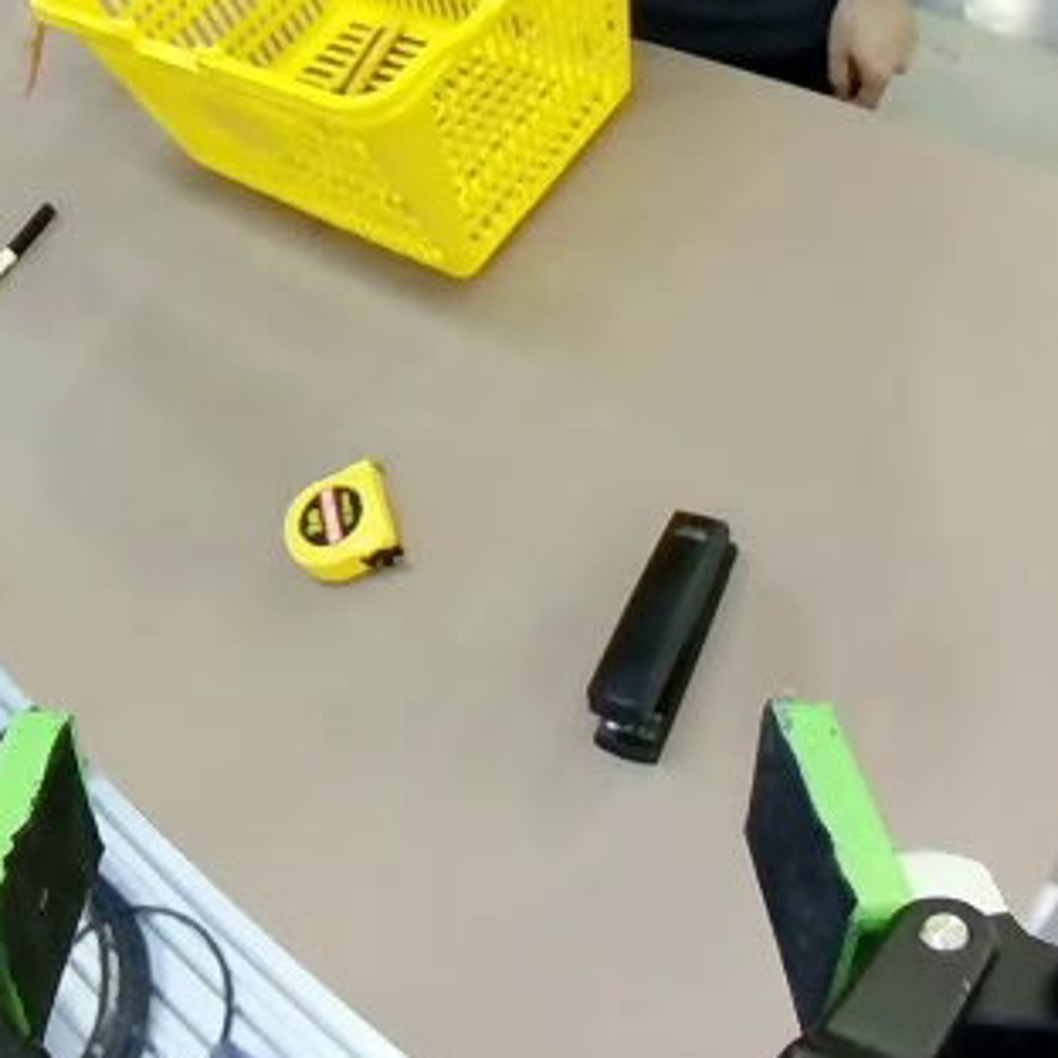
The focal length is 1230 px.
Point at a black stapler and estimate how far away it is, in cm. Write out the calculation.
Pixel: (642, 676)
Endpoints: (614, 750), (703, 515)
Size in pixels = √((703 - 614)² + (750 - 515)²) = 251 px
True size ≈ 12.0 cm
Distance from the camera = focal length · true size / size in pixels = 1230 · 12.0 / 251 = 58.8 cm
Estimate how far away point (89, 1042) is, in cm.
68.4
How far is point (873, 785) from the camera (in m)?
0.508
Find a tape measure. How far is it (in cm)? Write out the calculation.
Pixel: (340, 530)
Endpoints: (290, 548), (387, 507)
Size in pixels = √((387 - 290)² + (548 - 507)²) = 105 px
True size ≈ 5.7 cm
Distance from the camera = focal length · true size / size in pixels = 1230 · 5.7 / 105 = 66.8 cm
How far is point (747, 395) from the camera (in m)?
0.652
